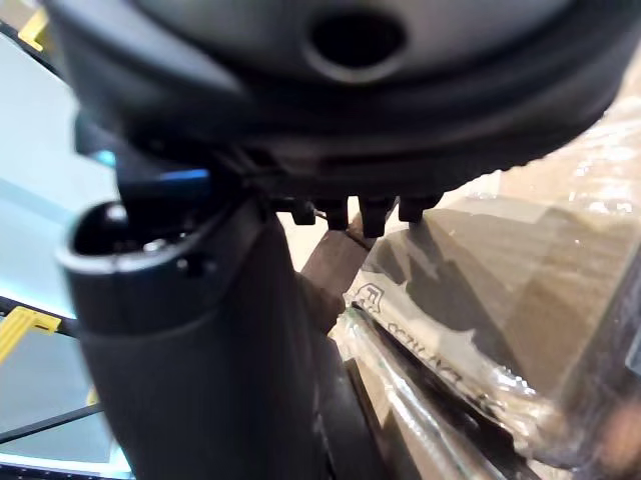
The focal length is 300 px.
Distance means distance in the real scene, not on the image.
Q: What is the distance between the point at (606, 220) and the point at (604, 258), measured point to point? Reply in plain English.
A: Straight-line distance, the point at (606, 220) to the point at (604, 258): 0.012 m.
Q: Estimate the real-world distance between the point at (588, 161) and the point at (294, 340). Use a full sentence.
A: Measured in 3D, the distance from the point at (588, 161) to the point at (294, 340) is 0.119 m.
Q: which one closer to camera, the point at (606, 220) or the point at (534, 54)? Use a full sentence.
A: Of the two, the point at (606, 220) and the point at (534, 54), the one nearest the camera is the point at (534, 54).
